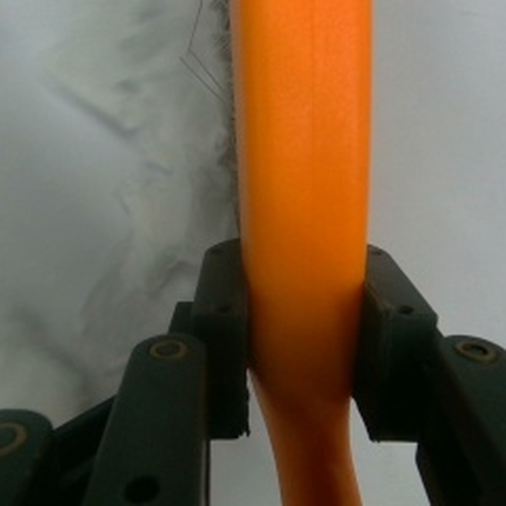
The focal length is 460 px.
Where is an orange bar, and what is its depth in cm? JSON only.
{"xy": [300, 39], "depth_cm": 7.2}
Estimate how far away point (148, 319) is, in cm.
14.5
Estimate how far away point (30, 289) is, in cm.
14.1
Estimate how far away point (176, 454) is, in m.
0.05
